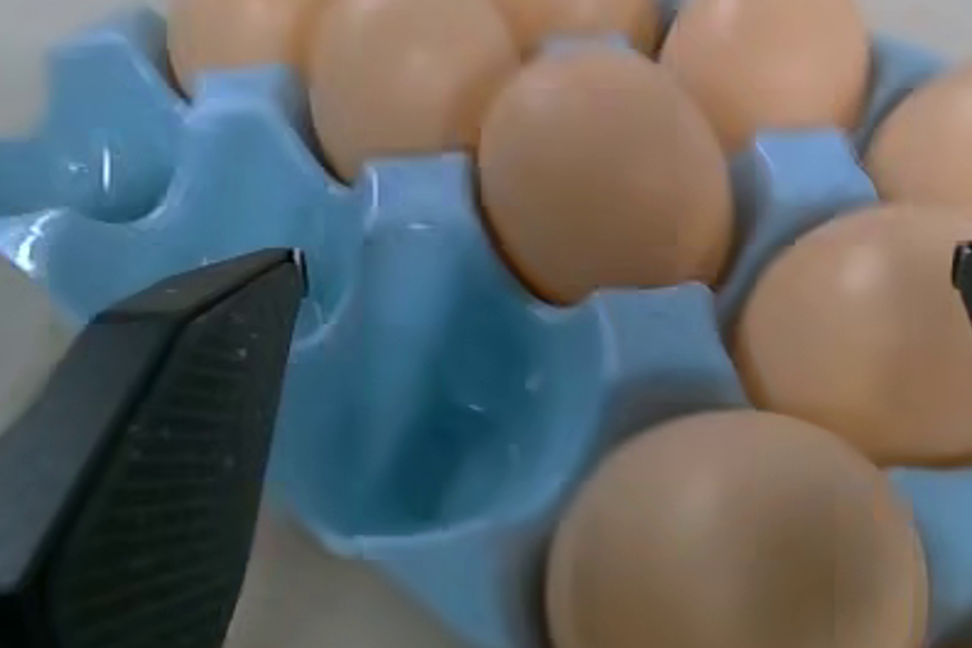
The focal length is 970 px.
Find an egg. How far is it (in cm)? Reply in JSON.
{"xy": [735, 587], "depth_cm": 10.3}
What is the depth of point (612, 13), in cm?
19.4
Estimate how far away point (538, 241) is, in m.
0.15
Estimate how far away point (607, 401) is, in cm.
13.0
